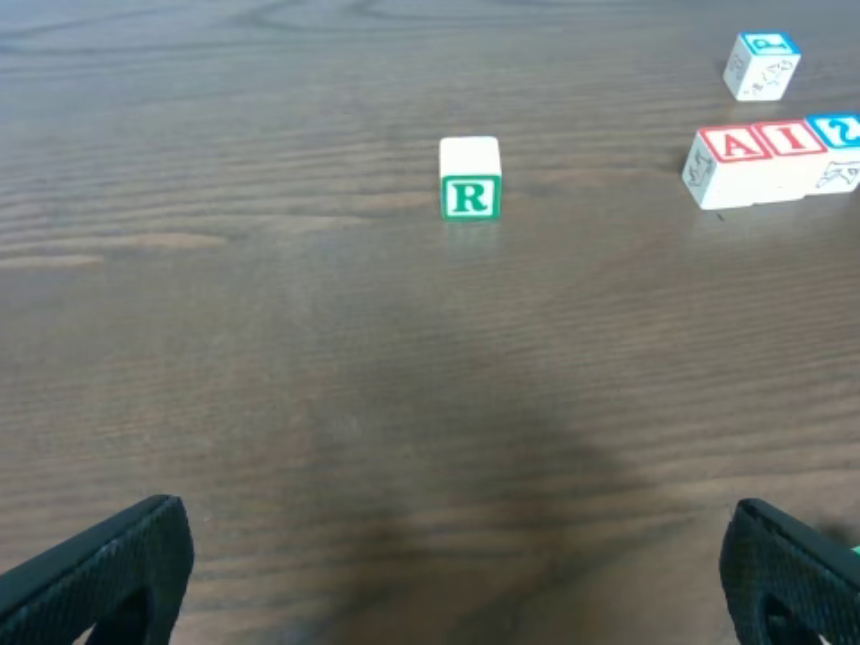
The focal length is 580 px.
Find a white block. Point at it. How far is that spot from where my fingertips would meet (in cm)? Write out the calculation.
Where the fingertips would meet: at (446, 528), depth ≈ 9.5 cm
White block: at (851, 142), depth ≈ 29.3 cm
Forward = object depth - fingertip depth = 29.3 - 9.5 = 19.8 cm
Right of the fingertips ≈ 20.4 cm
Down from the fingertips ≈ -12.5 cm
Straight-line distance = √(forward² + right² + down²) = √(19.8² + 20.4² + (-12.5)²) = 31.1 cm
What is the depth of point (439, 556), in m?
0.202
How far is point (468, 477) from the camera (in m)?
0.219
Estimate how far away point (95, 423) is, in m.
0.235
